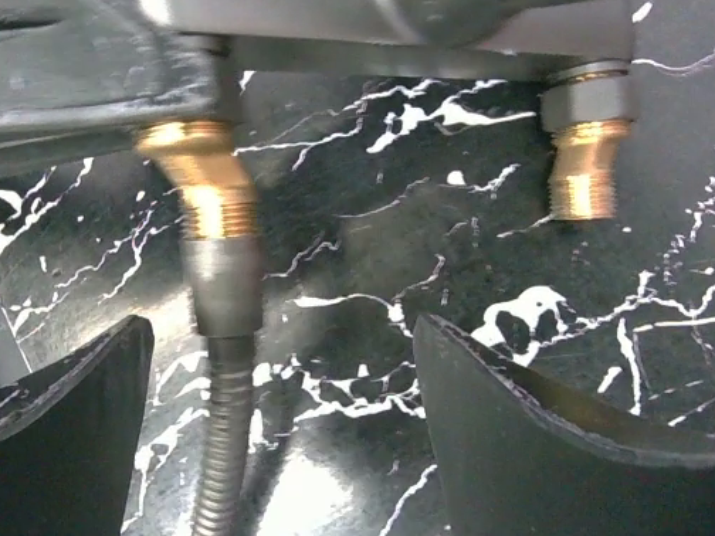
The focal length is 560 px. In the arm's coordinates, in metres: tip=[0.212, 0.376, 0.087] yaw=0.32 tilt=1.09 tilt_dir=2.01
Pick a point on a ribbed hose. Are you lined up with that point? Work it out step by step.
Ribbed hose: at (230, 353)
Spot straight below the gripper: (320, 339)
Error right in the picture ≈ -0.012 m
Error up in the picture ≈ -0.008 m
Picture right, in the arm's axes = (cos(yaw), sin(yaw)) = (cos(0.32), sin(0.32)) = (0.949, 0.315)
Picture up, in the arm's axes = (-sin(yaw), cos(yaw)) = (-0.315, 0.949)
Move = error right × picture right + error up × picture up = -0.012 × (0.949, 0.315) + (-0.008) × (-0.315, 0.949) = (-0.009, -0.011) m
Target = tip + move = (0.212, 0.376) + (-0.009, -0.011) = (0.203, 0.365) m
Distance to move = √((-0.009)² + (-0.011)²) = 0.014 m
Lined up (within 0.02 m)? 0.014 < 0.02, so yes
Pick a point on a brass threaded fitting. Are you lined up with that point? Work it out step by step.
Brass threaded fitting: at (586, 146)
Spot straight below the gripper: (320, 339)
Error right in the picture ≈ 0.096 m
Error up in the picture ≈ 0.061 m
Picture right, in the arm's axes = (cos(yaw), sin(yaw)) = (cos(0.32), sin(0.32)) = (0.949, 0.315)
Picture up, in the arm's axes = (-sin(yaw), cos(yaw)) = (-0.315, 0.949)
Move = error right × picture right + error up × picture up = 0.096 × (0.949, 0.315) + 0.061 × (-0.315, 0.949) = (0.072, 0.088) m
Target = tip + move = (0.212, 0.376) + (0.072, 0.088) = (0.284, 0.464) m
Distance to move = √(0.072² + 0.088²) = 0.114 m
Lined up (within 0.02 m)? 0.114 ≥ 0.02, so no
